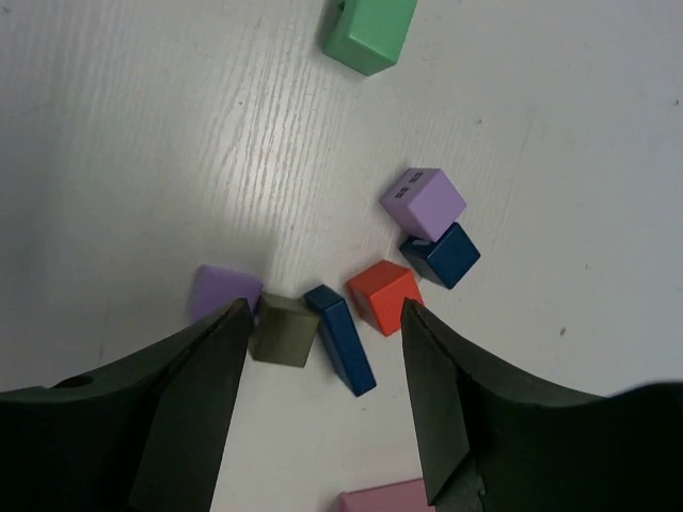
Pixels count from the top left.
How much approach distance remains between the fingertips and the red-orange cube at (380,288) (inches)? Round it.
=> 2 in
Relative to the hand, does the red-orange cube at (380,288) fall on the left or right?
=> right
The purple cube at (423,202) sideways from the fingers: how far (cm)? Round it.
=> right by 5 cm
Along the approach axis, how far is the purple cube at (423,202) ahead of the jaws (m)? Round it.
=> 0.09 m
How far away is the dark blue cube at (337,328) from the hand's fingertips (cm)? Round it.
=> 7 cm
